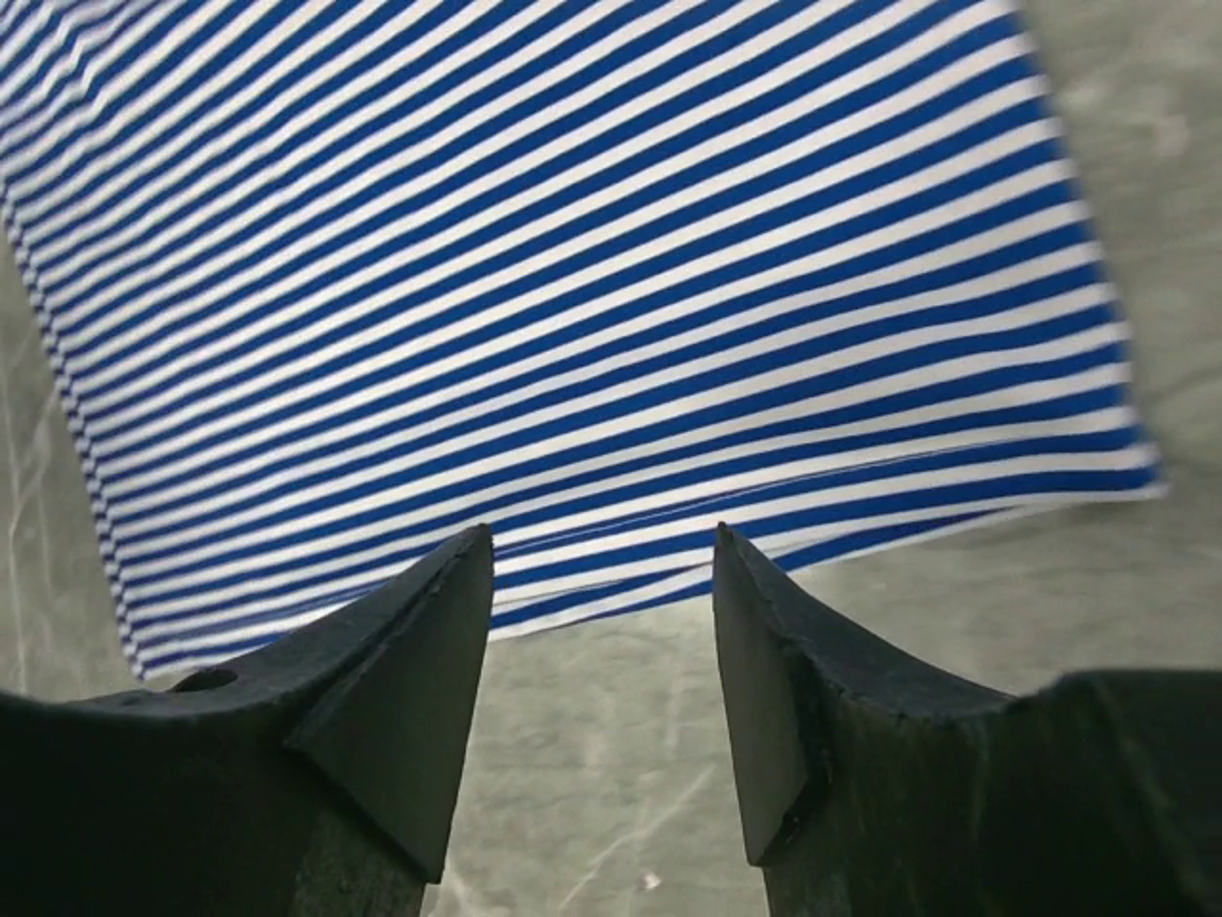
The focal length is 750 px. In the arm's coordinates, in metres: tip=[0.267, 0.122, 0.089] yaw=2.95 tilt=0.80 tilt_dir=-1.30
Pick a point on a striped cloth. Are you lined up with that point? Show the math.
Striped cloth: pixel (608, 277)
Where the gripper would land if lowered straight down: (726, 474)
Gap right in the image ≈ -0.037 m
Gap up in the image ≈ 0.057 m
Image right, in the arm's axes = (cos(yaw), sin(yaw)) = (cos(2.95), sin(2.95)) = (-0.982, 0.190)
Image up, in the arm's axes = (-sin(yaw), cos(yaw)) = (-0.190, -0.982)
Move = gap right × image right + gap up × image up = -0.037 × (-0.982, 0.190) + 0.057 × (-0.190, -0.982) = (0.026, -0.063) m
Target = tip + move = (0.267, 0.122) + (0.026, -0.063) = (0.293, 0.059) m
Length of the move = √(0.026² + (-0.063)²) = 0.068 m
Lined up (within 0.02 m)? 0.068 ≥ 0.02, so no
